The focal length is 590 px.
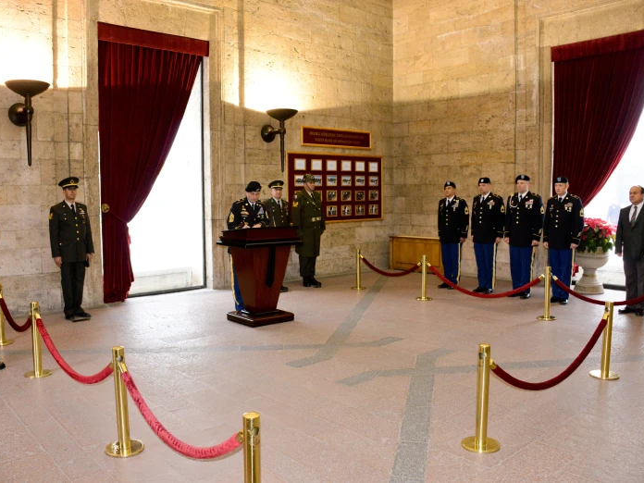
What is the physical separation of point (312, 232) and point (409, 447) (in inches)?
240

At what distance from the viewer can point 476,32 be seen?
10.3 metres

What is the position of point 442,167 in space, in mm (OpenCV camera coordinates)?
(2220, -1370, 10954)

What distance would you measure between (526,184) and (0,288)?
670cm

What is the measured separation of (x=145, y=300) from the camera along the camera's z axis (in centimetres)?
841

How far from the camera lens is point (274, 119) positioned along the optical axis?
9769mm

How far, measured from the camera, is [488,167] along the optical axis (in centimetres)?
1022

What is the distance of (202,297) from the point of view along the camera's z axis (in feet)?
28.2

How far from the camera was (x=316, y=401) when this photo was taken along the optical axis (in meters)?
4.37

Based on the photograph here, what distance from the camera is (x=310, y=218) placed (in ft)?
31.0

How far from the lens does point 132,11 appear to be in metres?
8.10

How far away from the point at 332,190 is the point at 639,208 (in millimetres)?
5129

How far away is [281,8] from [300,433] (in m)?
7.85

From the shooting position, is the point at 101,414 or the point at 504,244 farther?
the point at 504,244

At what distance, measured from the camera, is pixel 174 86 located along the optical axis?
340 inches

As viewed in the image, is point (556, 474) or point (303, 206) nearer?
point (556, 474)

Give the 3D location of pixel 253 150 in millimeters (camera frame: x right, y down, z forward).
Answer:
(-1093, -1463, 9506)

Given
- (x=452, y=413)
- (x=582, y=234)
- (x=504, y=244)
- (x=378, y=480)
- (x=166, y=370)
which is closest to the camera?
(x=378, y=480)

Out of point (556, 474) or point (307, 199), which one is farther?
point (307, 199)

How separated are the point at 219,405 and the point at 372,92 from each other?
828 centimetres

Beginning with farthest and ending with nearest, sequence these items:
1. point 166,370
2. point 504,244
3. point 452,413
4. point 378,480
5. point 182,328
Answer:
point 504,244 > point 182,328 > point 166,370 > point 452,413 > point 378,480

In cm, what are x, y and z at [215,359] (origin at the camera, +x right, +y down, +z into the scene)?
(-98, 109, 544)

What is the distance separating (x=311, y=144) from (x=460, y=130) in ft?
8.81
